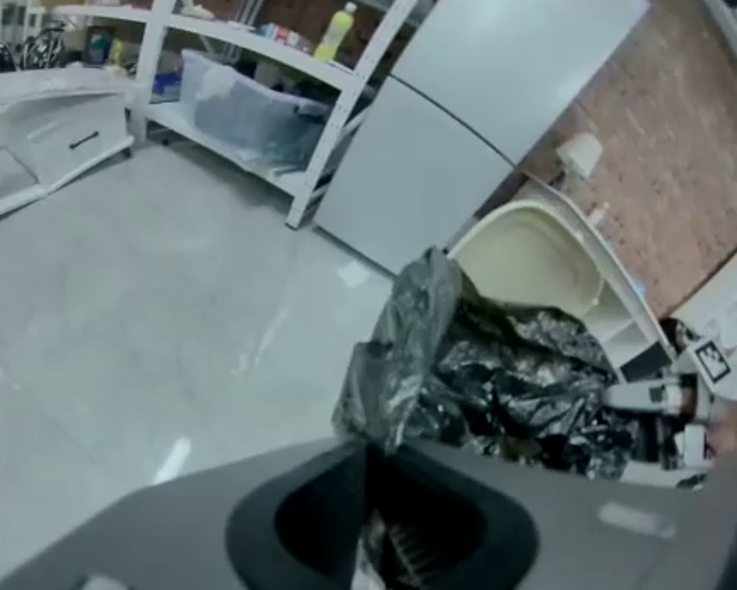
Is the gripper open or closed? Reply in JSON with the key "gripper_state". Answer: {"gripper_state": "closed"}
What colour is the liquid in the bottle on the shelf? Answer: The bottle on the shelf looks yellow.
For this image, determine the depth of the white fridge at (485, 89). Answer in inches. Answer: 26.4
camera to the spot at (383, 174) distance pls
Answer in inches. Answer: 35.8
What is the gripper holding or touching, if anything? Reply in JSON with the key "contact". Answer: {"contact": "black plastic bag"}
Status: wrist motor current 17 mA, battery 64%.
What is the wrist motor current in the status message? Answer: 17 mA
